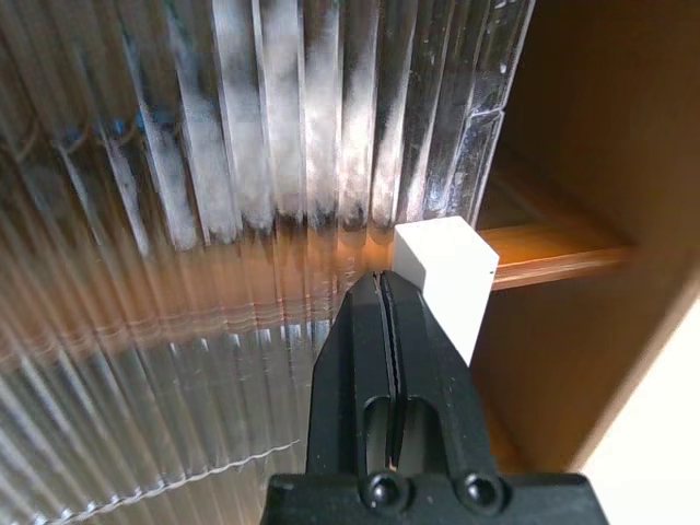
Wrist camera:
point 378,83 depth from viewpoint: 9.5 cm
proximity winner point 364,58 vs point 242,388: point 364,58
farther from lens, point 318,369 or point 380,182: point 380,182
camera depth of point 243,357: 13.7 cm
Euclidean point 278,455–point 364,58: 13.2 cm
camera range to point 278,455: 15.4 cm
